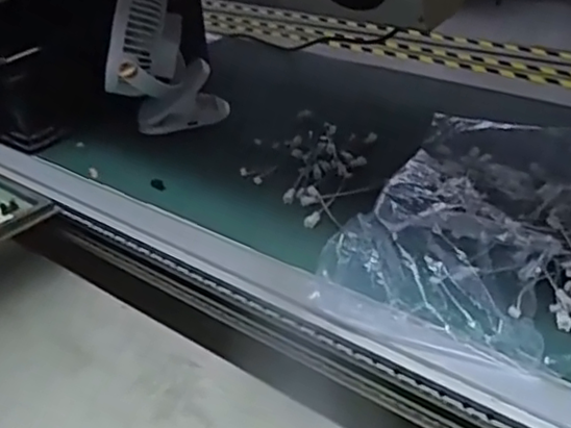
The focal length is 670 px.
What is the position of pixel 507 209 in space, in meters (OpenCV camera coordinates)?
(0.215, -0.004, 0.628)

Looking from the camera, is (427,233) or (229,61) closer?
(427,233)

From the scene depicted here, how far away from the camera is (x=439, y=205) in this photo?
2.023ft

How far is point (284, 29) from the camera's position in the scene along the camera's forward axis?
4.163 ft

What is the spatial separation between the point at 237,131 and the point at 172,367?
31.4 cm

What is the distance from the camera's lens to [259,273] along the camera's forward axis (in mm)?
586

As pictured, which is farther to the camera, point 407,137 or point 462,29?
point 462,29

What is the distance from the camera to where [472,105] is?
2.657ft

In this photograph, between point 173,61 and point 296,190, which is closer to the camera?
point 296,190

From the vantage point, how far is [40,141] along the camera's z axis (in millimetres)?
871

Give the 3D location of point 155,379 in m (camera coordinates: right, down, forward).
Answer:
(-0.122, 0.158, 0.662)

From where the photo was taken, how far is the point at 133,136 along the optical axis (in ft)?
2.91

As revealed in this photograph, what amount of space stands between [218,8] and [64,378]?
3.396 feet

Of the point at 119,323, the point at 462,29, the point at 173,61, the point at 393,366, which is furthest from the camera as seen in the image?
the point at 462,29

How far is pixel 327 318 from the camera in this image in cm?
53.7

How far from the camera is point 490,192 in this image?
653 mm

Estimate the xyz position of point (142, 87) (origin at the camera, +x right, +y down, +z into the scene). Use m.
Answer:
(-0.170, -0.153, 0.815)

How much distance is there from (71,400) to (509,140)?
1.639ft

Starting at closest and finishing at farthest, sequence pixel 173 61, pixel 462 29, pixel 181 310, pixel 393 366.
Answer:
pixel 393 366 < pixel 181 310 < pixel 173 61 < pixel 462 29

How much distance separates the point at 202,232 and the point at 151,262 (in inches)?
2.67

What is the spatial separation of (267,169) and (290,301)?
0.744ft

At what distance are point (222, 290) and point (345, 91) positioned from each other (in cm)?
38.2

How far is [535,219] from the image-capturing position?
1.928ft
